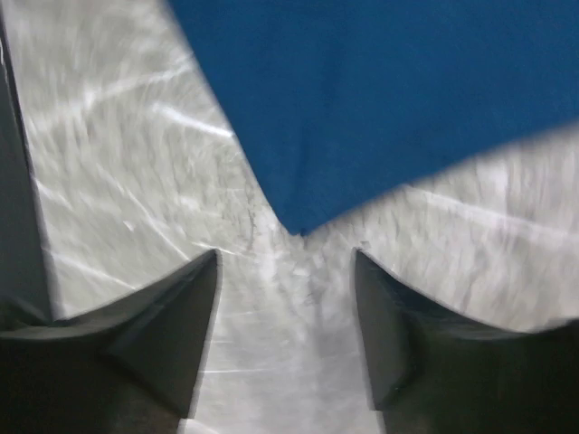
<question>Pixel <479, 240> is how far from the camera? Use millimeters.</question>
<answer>209 millimeters</answer>
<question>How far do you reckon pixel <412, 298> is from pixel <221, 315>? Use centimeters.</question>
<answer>18.2 centimeters</answer>
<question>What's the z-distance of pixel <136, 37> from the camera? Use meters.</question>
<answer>0.226 meters</answer>
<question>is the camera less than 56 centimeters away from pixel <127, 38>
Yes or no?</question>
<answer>yes</answer>
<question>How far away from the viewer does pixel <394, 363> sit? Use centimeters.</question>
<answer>8.6 centimeters</answer>
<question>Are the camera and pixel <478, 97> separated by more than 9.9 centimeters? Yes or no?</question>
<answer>yes</answer>
